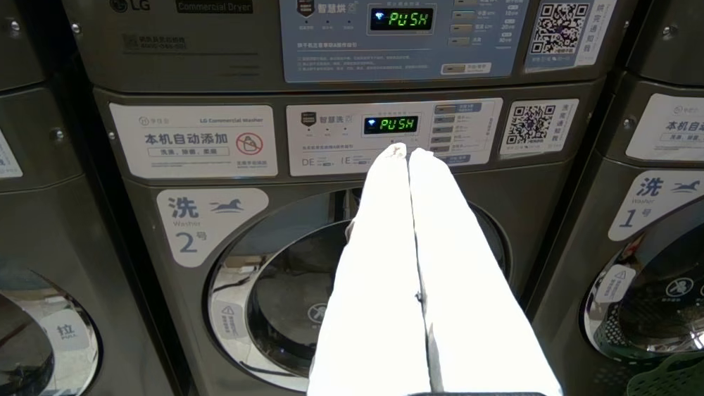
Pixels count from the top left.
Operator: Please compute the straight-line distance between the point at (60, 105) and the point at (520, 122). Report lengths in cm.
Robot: around 58.8 centimeters
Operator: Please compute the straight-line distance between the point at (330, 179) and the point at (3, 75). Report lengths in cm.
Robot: around 38.8 centimeters
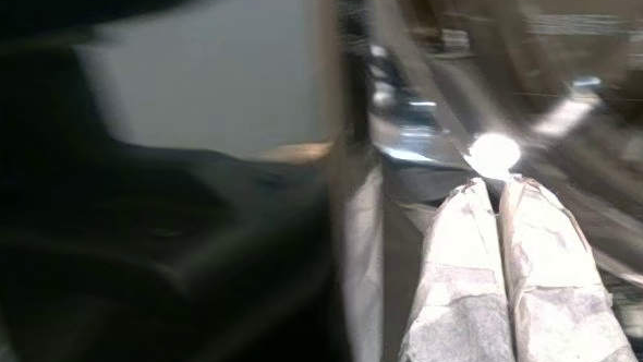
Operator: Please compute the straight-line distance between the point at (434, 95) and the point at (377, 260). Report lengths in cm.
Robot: around 12.0 centimeters
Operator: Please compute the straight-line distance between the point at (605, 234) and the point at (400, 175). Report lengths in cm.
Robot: around 11.9 centimeters
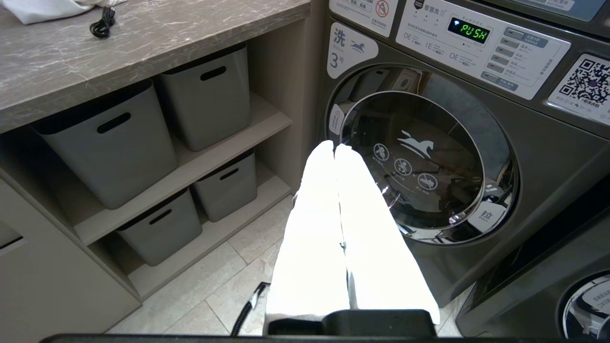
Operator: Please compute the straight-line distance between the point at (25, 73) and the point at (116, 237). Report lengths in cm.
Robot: around 85.0 centimeters
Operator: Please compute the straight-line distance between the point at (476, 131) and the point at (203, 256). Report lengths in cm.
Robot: around 105.4 centimeters
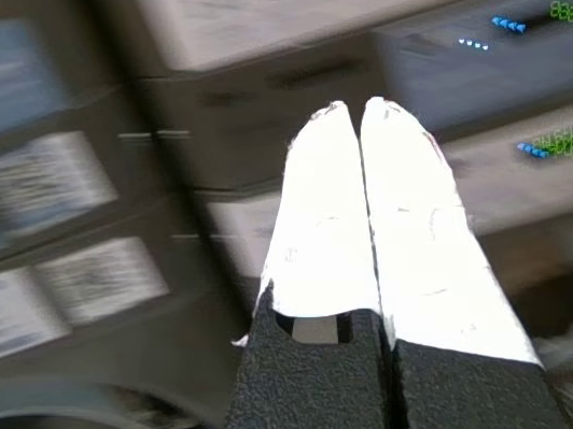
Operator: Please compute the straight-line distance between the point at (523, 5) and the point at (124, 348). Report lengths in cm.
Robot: around 56.2 centimeters
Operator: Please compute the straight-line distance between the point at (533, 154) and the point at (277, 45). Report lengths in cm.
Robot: around 26.5 centimeters
